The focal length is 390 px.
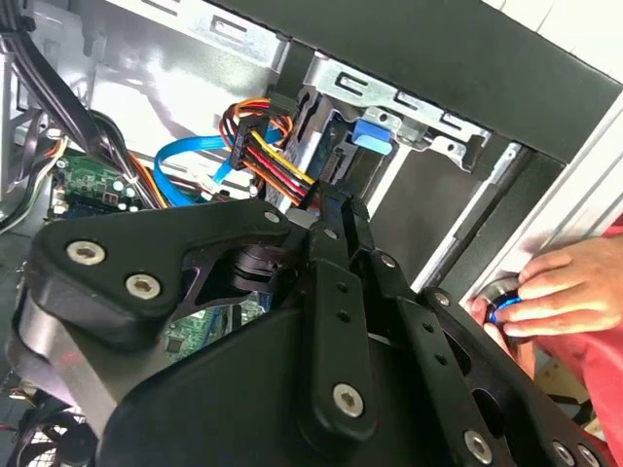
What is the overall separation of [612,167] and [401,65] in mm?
367

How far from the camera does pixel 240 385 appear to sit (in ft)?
0.21

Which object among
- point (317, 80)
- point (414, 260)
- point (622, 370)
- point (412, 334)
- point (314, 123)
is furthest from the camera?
point (622, 370)

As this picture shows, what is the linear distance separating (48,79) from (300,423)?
0.598 ft

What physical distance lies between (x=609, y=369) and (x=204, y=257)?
2.287 ft

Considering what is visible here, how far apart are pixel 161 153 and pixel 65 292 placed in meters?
0.13

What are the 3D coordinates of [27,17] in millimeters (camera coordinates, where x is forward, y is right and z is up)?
(154, -114, 86)

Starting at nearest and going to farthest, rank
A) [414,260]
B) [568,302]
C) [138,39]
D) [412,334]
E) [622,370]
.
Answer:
[412,334]
[414,260]
[138,39]
[568,302]
[622,370]

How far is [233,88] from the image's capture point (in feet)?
0.98

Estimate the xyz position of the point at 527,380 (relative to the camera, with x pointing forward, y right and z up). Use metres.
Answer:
(0.094, 0.053, -0.037)

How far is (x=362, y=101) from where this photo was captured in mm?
148

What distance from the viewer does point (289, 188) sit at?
15.7cm

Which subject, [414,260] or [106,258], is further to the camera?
[414,260]

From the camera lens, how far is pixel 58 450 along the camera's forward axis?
327 mm

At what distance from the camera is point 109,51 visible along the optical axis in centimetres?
27.4

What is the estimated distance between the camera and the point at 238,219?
4.00 inches

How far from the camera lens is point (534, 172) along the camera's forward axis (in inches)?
6.61

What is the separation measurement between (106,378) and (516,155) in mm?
173

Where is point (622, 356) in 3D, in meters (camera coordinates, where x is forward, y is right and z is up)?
(0.551, 0.451, -0.180)

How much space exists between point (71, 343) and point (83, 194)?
29.1cm

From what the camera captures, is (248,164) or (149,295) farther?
(248,164)

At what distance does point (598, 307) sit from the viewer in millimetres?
375

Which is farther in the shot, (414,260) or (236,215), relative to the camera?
(414,260)
